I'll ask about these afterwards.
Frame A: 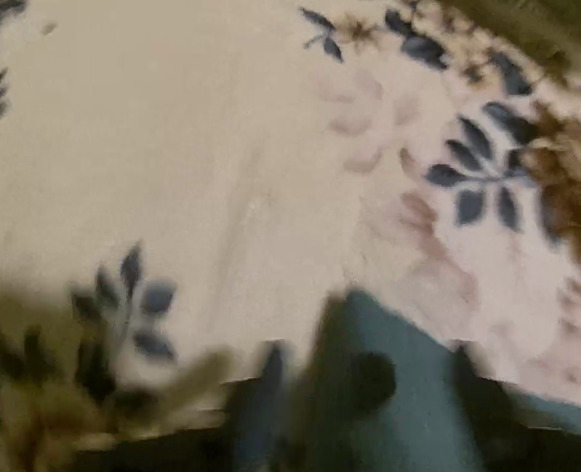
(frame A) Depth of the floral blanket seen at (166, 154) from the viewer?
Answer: Roughly 17.1 centimetres
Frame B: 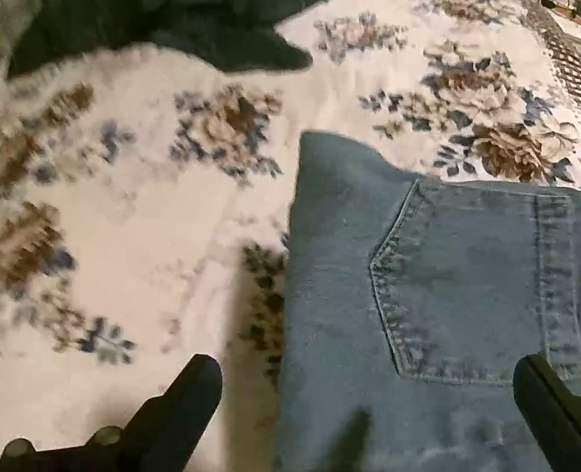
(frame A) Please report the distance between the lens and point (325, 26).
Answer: Roughly 19.9 centimetres
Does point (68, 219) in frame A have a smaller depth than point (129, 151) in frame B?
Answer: Yes
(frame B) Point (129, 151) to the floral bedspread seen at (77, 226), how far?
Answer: Roughly 14.0 centimetres
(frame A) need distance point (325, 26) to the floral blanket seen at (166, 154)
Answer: Roughly 11.9 centimetres
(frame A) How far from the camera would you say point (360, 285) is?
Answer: Roughly 17.5 centimetres
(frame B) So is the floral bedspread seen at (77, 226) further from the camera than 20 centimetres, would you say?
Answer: Yes
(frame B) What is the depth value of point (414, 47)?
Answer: Roughly 71.1 centimetres
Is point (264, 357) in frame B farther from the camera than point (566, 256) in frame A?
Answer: Yes
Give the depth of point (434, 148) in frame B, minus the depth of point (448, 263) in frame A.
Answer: 37.0 centimetres
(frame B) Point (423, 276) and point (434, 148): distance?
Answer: Roughly 37.2 centimetres
